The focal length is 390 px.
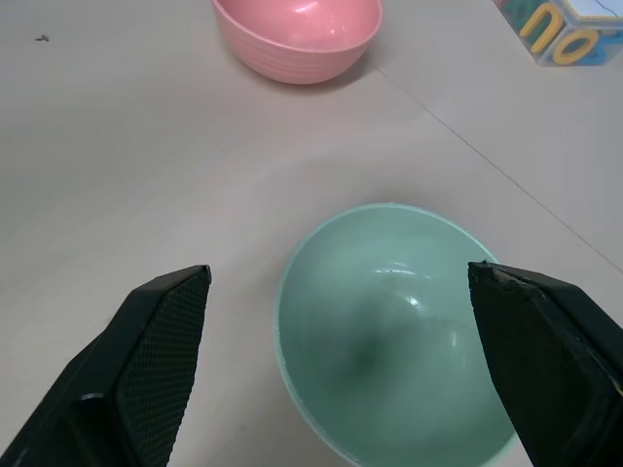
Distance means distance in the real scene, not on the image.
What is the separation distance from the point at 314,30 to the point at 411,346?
279 millimetres

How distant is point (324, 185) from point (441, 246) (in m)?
0.10

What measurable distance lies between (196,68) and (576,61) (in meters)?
0.41

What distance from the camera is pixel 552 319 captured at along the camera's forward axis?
6.7 centimetres

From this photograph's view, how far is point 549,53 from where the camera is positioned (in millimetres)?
405

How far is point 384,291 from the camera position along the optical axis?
0.23 m

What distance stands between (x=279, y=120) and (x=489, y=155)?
182mm

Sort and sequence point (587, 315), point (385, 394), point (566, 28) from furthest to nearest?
point (566, 28)
point (385, 394)
point (587, 315)

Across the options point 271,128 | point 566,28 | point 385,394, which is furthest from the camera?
point 566,28

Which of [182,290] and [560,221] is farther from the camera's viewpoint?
[560,221]

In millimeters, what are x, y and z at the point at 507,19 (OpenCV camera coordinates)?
(235, -250, 443)

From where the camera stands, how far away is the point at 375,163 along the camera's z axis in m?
0.30

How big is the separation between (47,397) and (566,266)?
0.33m

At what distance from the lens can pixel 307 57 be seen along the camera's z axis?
0.860ft

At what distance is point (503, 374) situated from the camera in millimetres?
82

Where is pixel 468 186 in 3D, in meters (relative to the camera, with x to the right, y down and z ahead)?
(0.130, -0.038, 0.306)

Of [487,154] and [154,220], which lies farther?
[487,154]

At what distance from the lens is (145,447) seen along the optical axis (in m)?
0.06

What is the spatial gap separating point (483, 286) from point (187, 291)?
70mm

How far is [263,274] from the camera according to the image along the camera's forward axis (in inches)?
9.06

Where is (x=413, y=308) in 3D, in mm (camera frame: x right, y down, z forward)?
(63, 45, 229)

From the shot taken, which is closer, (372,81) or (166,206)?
(166,206)

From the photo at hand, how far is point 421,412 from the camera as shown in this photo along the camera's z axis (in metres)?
0.20
